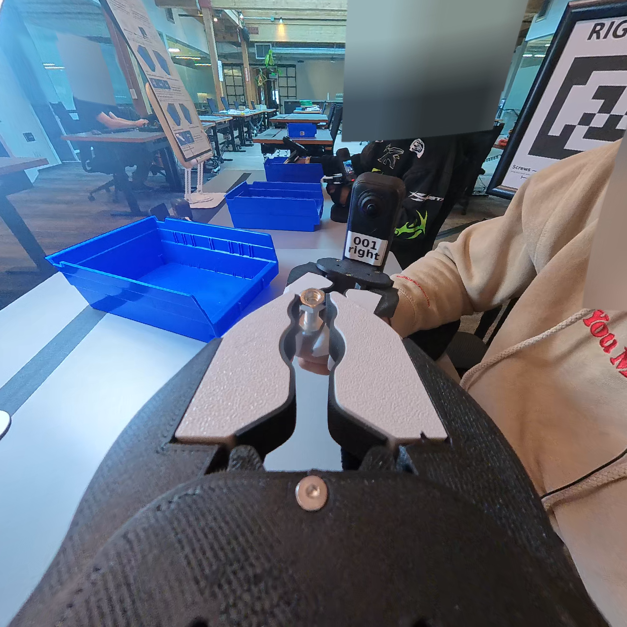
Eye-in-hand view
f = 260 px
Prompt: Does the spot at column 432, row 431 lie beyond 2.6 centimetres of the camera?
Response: yep

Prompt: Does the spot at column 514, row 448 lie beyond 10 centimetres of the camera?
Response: yep

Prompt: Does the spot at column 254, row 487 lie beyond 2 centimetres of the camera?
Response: yep

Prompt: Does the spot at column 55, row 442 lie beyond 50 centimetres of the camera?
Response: nope

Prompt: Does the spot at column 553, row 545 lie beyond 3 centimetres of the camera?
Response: yep

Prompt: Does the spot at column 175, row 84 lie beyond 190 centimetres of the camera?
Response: nope

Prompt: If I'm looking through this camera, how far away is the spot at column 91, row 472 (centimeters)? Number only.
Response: 26.6

